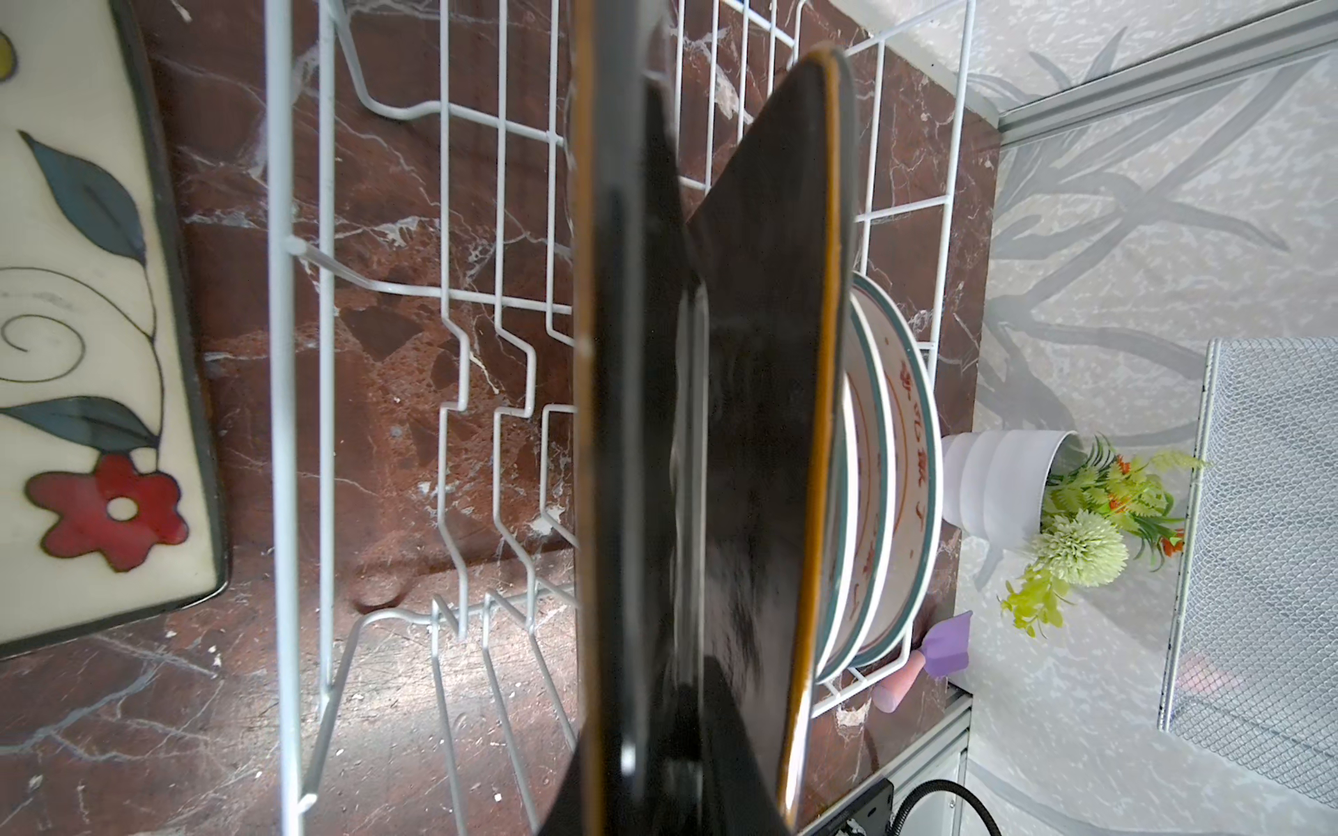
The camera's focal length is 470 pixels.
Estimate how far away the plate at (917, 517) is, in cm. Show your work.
True span ≈ 12.9 cm
Edge pixels: (896, 646), (897, 309)
Span in the image = √((897 - 896)² + (646 - 309)²) = 337 px
Depth = focal length × true span / span in the image = 470 × 12.9 / 337 = 18.0 cm
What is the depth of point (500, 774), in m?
0.282
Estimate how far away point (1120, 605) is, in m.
0.545
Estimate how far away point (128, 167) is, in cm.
16.3
